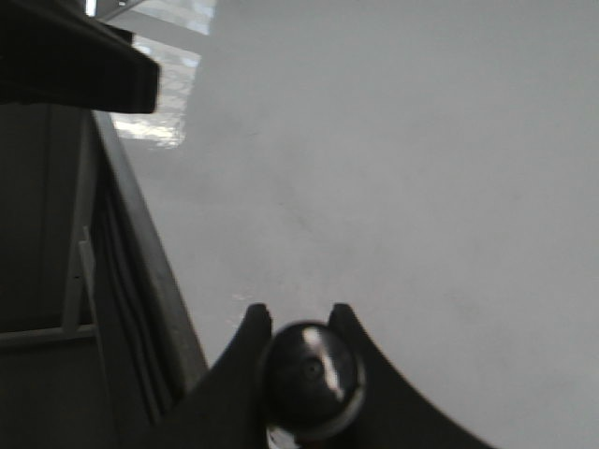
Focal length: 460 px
Q: Give the depth of the point at (462, 37) relative to the camera. Give it in cm. Roughly is fine.
A: 43 cm
Q: What's the depth of the marker at (311, 374) in this frame in cm? Roughly is fine.
A: 8 cm
Q: Say which is more distant from the camera: the point at (545, 37) or the point at (386, 21).
A: The point at (386, 21)
Q: Which of the two, the point at (310, 79) or the point at (8, 158), is further from the camera?
A: The point at (8, 158)
Q: Tell me the distance between the point at (545, 37) and the marker at (311, 374). Give it in cm. Roughly is fine.
A: 42 cm
